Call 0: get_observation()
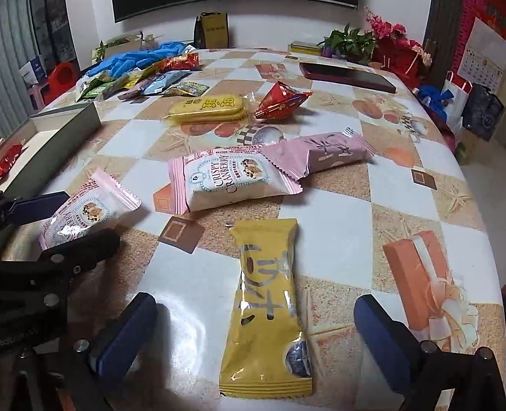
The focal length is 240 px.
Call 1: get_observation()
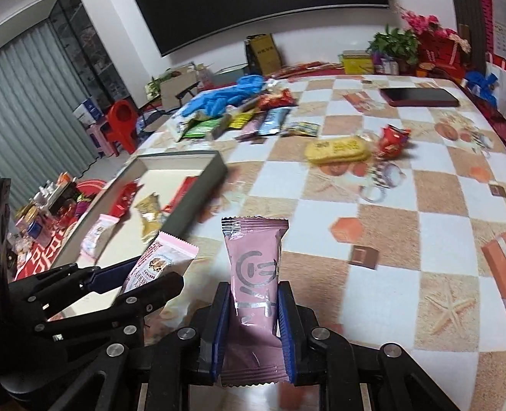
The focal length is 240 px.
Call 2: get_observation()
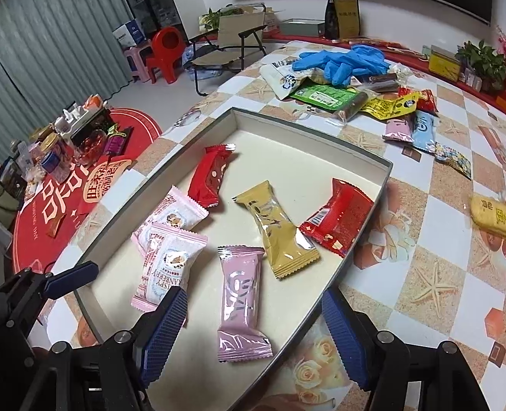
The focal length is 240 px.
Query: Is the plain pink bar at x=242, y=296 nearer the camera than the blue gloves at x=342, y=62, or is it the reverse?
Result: the plain pink bar
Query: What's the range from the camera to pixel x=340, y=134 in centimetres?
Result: ~27.1 cm
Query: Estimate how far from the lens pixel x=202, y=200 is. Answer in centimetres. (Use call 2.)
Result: ~22.7 cm
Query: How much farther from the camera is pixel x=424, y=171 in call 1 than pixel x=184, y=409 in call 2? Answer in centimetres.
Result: 8.9 cm
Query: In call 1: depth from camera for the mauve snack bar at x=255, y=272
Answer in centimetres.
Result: ~11.4 cm
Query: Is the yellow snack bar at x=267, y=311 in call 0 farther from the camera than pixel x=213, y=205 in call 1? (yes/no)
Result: no
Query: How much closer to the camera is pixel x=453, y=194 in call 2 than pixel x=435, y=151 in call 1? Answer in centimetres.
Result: 4.3 cm
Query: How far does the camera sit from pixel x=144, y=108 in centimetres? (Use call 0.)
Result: ~25.6 cm
